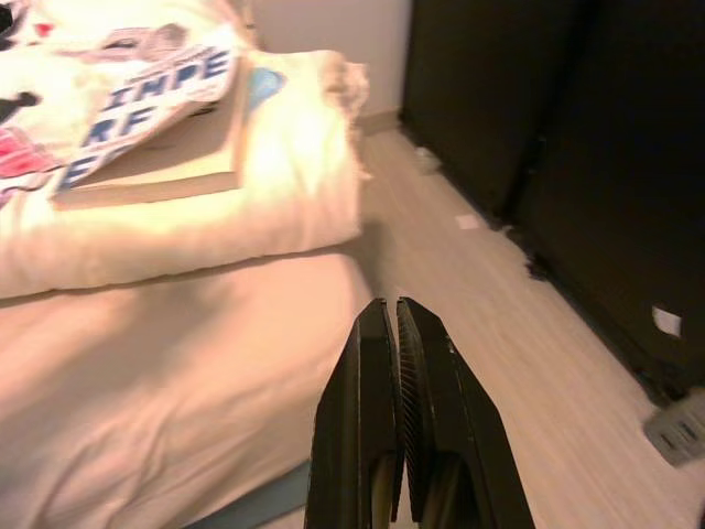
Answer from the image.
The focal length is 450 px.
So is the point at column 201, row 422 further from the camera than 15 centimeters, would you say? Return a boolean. True
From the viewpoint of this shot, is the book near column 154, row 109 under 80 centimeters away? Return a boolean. True
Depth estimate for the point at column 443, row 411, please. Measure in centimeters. 7.2 centimeters.
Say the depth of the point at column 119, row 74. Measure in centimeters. 47.2 centimeters.
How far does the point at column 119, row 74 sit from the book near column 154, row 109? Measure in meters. 0.118 meters.
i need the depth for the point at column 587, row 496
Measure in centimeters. 72.1 centimeters.
